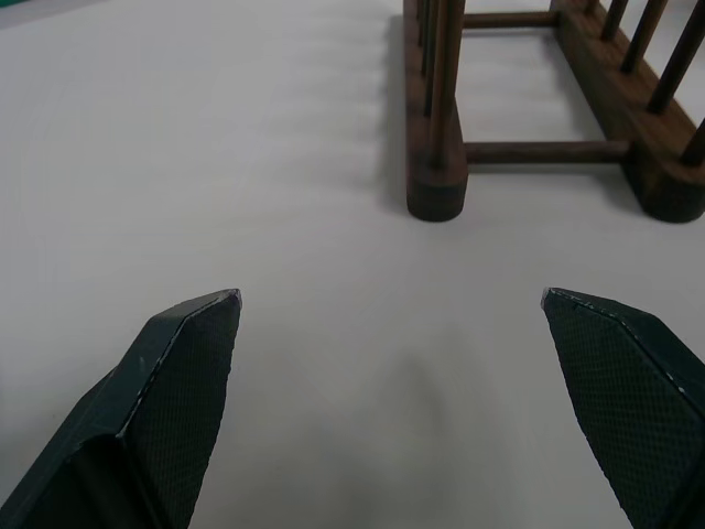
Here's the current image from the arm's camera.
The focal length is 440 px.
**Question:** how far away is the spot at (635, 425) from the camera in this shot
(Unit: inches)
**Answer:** 2.7 in

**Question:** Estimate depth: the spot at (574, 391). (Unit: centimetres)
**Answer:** 8.8 cm

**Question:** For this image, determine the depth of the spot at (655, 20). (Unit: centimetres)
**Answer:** 20.1 cm

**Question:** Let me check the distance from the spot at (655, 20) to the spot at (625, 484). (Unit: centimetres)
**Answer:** 22.2 cm

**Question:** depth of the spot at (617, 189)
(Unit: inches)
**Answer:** 7.4 in

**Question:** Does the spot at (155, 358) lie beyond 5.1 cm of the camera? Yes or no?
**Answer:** Yes

